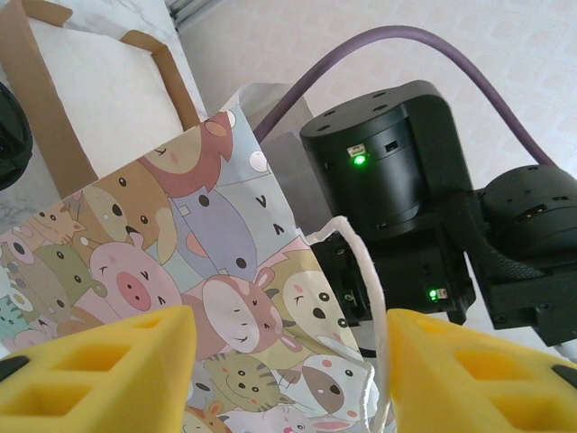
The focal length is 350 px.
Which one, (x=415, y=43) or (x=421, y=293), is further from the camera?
(x=415, y=43)

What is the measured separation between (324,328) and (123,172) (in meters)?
0.128

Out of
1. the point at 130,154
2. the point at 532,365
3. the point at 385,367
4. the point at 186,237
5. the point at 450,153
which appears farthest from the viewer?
the point at 130,154

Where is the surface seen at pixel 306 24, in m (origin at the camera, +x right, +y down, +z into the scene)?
(0.036, -0.345, 0.636)

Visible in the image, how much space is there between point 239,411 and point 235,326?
0.230 feet

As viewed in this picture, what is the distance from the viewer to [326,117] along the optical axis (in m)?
0.186

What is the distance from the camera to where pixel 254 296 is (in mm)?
182

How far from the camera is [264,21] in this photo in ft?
2.182

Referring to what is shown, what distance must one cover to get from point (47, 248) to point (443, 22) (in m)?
0.614

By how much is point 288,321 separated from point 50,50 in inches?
14.60

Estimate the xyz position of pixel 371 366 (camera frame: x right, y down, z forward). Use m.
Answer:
(0.044, 0.079, 0.184)

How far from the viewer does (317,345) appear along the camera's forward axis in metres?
0.185

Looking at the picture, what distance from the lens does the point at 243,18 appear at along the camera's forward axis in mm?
680

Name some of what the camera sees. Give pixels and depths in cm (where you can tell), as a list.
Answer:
- white string handle [365, 271]
- brown paper bag [90, 90]: 38.4 cm

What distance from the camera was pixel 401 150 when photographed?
15.6 centimetres

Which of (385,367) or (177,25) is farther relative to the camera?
(177,25)

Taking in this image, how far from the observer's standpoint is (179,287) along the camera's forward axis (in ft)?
0.626

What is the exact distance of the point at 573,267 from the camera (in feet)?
0.487
